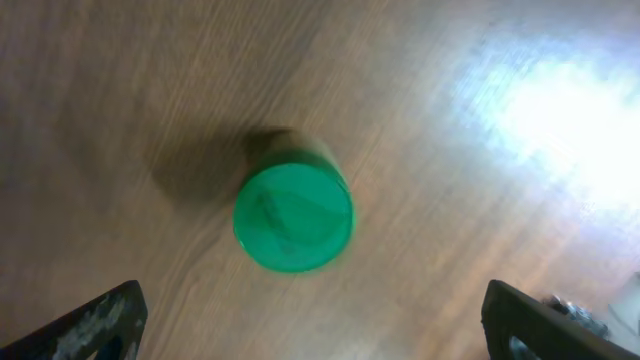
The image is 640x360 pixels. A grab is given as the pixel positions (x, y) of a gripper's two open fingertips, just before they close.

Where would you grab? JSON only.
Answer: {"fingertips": [[221, 203], [361, 196]]}

